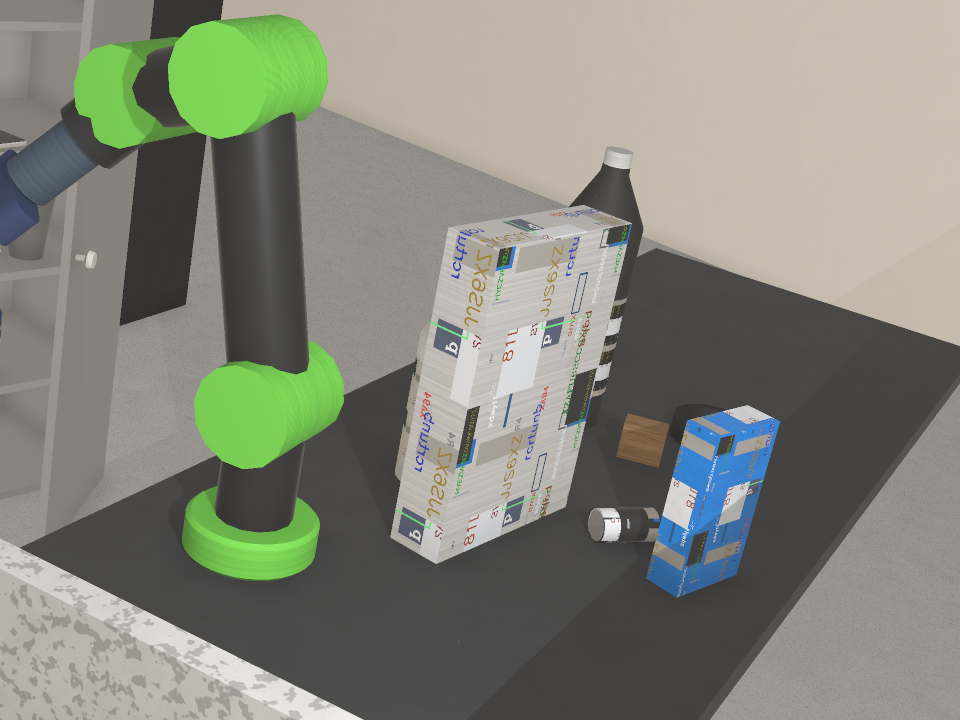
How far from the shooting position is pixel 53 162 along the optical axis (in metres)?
1.276

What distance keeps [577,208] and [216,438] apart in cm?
40.5

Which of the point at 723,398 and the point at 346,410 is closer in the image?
the point at 346,410

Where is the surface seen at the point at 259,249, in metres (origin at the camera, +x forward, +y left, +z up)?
(1.147, 0.172, 0.086)

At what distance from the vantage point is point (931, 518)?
3225mm

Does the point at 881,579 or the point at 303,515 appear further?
the point at 881,579

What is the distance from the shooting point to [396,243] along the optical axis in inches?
172.24

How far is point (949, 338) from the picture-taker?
14.185ft

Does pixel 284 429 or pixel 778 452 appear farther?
pixel 778 452

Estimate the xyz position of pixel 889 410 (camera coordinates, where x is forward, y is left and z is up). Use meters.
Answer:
(1.899, -0.531, -0.065)

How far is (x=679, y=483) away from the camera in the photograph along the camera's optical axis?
1307 mm

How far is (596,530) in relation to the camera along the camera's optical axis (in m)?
1.394

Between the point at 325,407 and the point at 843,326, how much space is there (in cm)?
120.5

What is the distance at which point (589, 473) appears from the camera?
1542 mm

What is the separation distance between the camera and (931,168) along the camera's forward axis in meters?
4.279

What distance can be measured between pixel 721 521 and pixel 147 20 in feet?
4.776

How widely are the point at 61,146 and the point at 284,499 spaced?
1.199ft
